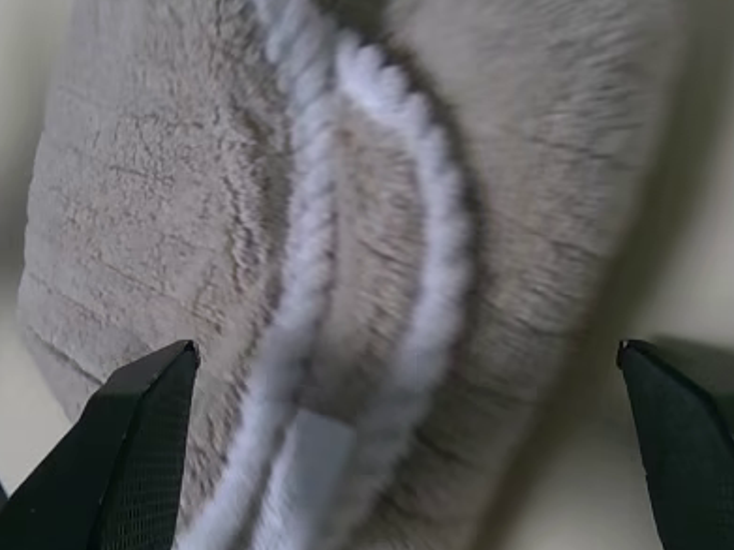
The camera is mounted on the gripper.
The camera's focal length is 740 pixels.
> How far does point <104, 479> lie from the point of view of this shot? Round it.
Around 0.09 m
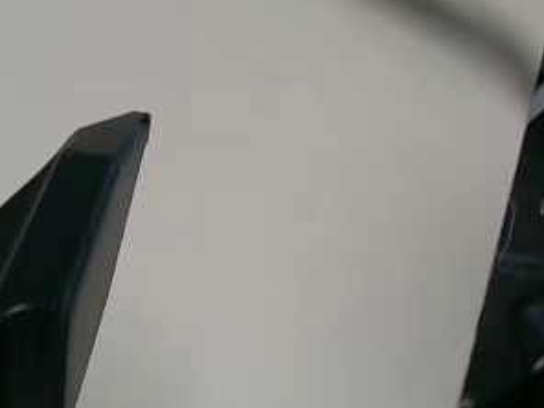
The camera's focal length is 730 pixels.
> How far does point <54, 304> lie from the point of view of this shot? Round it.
Around 0.08 m
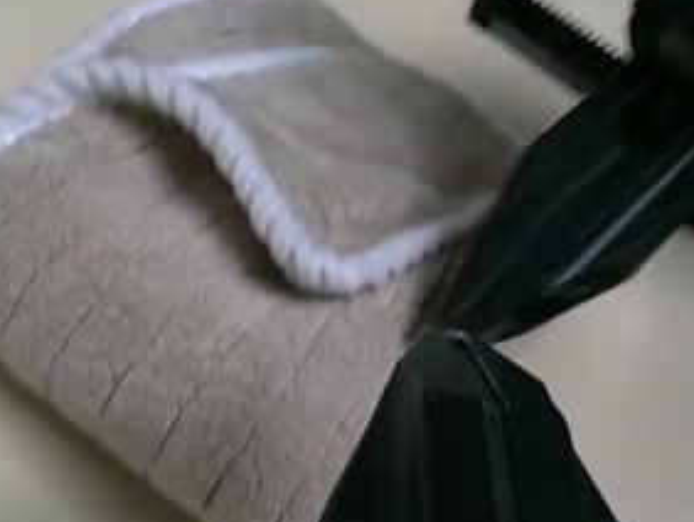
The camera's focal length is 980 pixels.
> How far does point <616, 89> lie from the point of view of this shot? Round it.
Around 0.23 m
